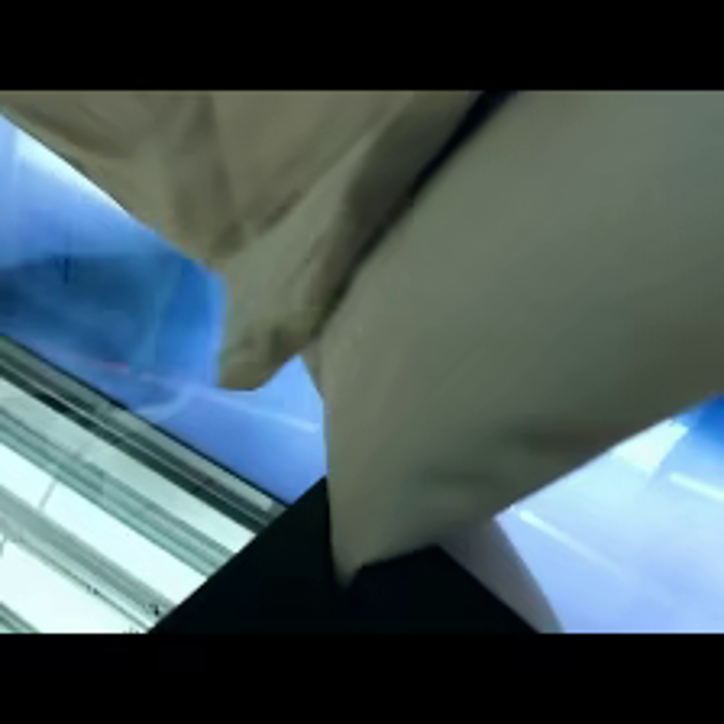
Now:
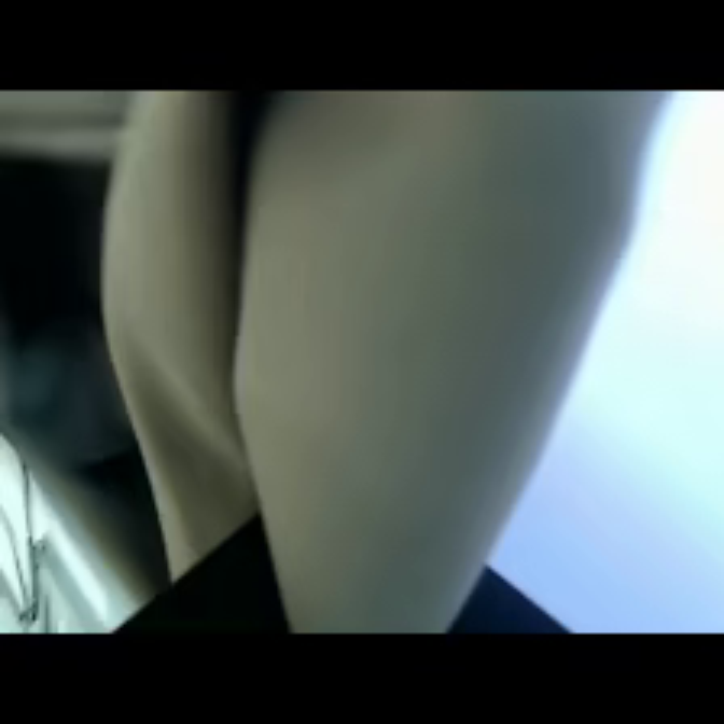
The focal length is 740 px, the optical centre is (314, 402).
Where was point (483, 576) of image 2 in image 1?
on the gripper
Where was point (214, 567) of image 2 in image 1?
on the gripper
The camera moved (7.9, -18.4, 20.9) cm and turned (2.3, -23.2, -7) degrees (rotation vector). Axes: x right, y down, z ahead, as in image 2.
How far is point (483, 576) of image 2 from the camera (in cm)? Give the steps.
In image 1: it moves with the camera, so can't triangulate
Depth by eye ≈ 11.7 cm
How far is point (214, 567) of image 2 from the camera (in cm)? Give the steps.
In image 1: it moves with the camera, so can't triangulate
Depth by eye ≈ 12.0 cm
